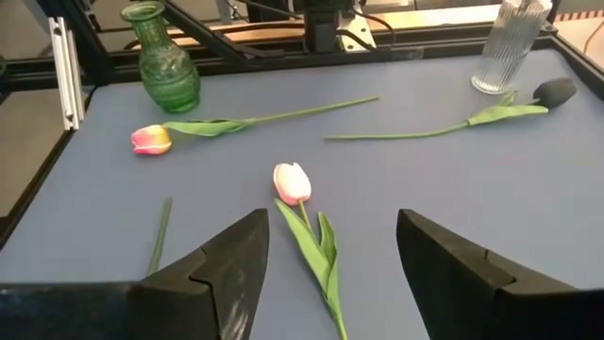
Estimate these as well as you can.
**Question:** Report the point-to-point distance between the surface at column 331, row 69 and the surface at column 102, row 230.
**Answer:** Around 38.0 cm.

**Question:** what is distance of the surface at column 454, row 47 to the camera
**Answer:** Roughly 48.6 cm.

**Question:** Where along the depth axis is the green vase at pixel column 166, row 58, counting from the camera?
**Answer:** It's 38.3 cm away.

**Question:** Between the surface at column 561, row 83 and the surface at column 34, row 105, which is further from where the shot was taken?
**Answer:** It would be the surface at column 34, row 105.

